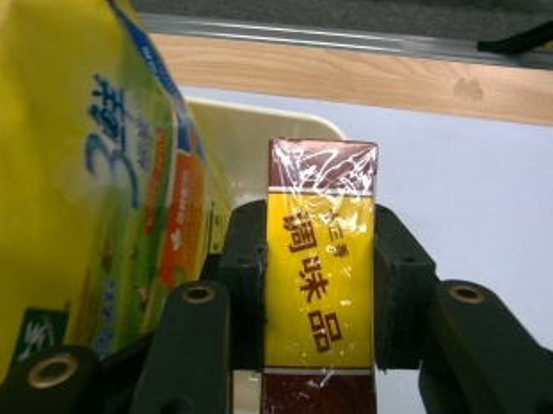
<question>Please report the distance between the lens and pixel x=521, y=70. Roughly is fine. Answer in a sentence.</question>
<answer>The range from the camera to pixel x=521, y=70 is 34 cm.</answer>
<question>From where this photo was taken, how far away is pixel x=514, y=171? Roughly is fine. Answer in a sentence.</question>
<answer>Seen from the camera, pixel x=514, y=171 lies at a depth of 28 cm.</answer>
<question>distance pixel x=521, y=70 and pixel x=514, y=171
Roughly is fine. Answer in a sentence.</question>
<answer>Measured in 3D, the distance from pixel x=521, y=70 to pixel x=514, y=171 is 12 cm.</answer>
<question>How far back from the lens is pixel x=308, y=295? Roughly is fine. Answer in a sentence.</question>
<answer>From where the picture was taken, pixel x=308, y=295 is about 9 cm away.</answer>
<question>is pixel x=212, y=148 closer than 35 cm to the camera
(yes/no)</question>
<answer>yes</answer>
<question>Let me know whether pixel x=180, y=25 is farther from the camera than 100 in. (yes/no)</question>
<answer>no</answer>
